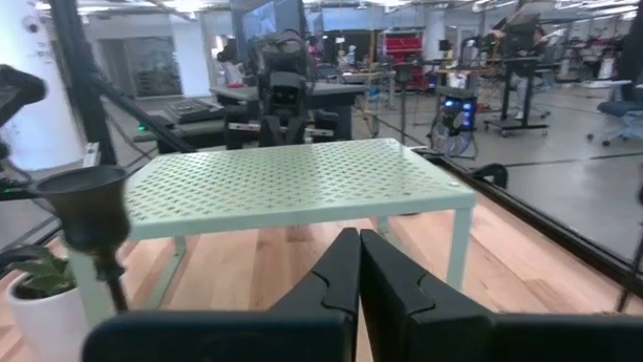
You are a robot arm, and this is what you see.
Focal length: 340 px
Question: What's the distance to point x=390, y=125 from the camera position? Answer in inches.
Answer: 188.8

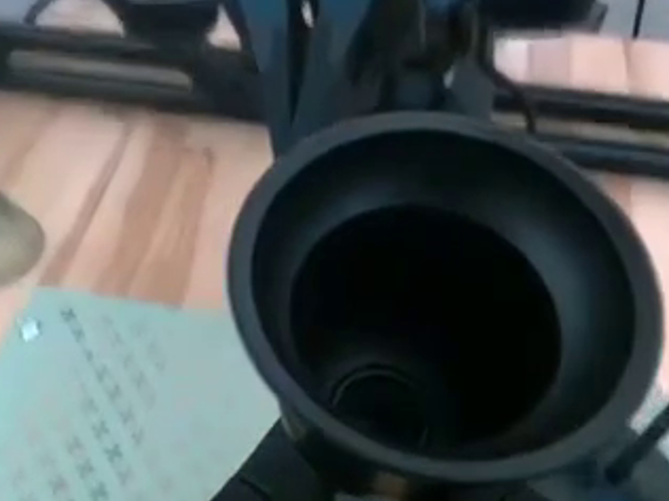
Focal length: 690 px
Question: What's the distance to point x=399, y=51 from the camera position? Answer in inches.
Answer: 9.7

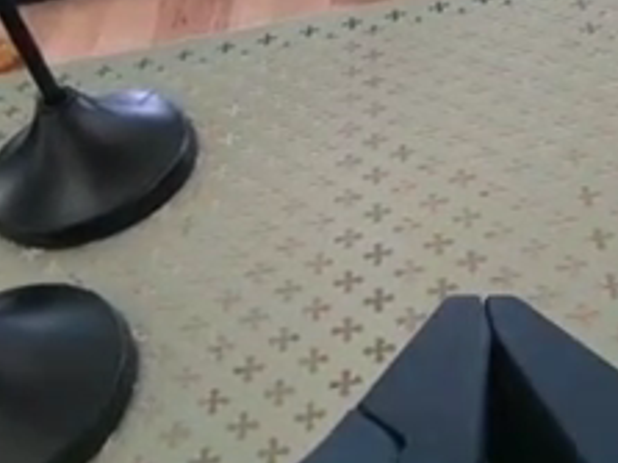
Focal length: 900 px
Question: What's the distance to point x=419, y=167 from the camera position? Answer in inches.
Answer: 10.3

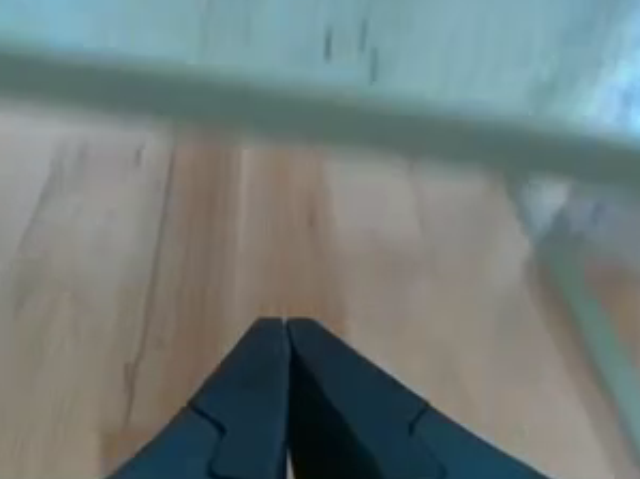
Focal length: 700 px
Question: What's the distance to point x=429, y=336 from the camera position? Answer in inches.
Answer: 11.5

